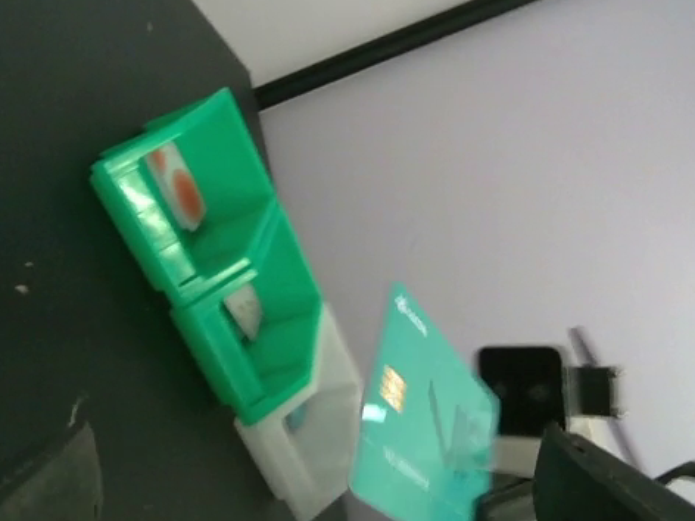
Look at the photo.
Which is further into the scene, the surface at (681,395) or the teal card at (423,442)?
The surface at (681,395), I'd say.

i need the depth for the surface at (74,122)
Estimated at 41.0 cm.

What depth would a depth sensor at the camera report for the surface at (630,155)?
I'd say 79.4 cm.

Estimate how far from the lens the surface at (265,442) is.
About 47.8 cm.

